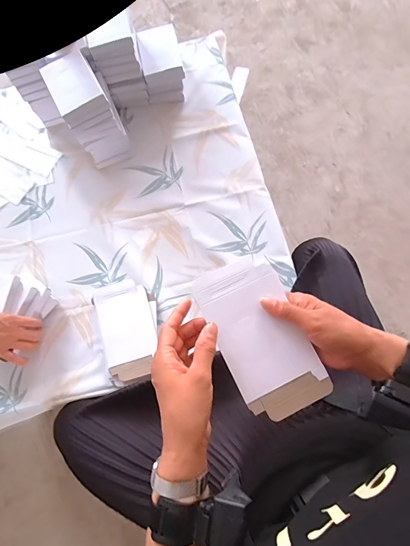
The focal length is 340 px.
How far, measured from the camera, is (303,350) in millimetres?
408

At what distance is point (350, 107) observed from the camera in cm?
139.4

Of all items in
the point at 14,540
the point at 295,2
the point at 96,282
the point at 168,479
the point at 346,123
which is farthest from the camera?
the point at 295,2

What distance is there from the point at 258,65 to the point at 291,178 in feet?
2.001

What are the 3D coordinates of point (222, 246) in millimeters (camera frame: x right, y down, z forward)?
(36, -55, 721)

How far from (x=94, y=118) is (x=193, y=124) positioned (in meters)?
0.247

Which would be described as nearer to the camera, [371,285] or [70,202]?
[70,202]

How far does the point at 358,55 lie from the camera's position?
1.559 m

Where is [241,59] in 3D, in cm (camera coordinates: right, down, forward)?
(16.4, -95.8, 154.2)

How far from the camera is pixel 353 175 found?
1.291m

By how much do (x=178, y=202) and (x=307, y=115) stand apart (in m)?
0.929

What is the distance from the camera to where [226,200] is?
75.1 centimetres

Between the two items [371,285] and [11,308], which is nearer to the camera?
[11,308]

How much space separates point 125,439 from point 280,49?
1670 millimetres

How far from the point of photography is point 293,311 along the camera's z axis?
394 millimetres

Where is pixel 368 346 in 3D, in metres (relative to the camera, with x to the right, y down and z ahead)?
(0.180, 0.081, 0.379)

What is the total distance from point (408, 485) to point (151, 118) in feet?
2.733

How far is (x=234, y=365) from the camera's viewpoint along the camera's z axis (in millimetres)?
404

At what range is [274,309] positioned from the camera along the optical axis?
0.402m

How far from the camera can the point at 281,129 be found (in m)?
1.378

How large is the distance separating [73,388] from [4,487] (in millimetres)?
696

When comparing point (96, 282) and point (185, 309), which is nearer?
point (185, 309)

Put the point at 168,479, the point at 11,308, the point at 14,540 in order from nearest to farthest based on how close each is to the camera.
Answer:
the point at 168,479, the point at 11,308, the point at 14,540
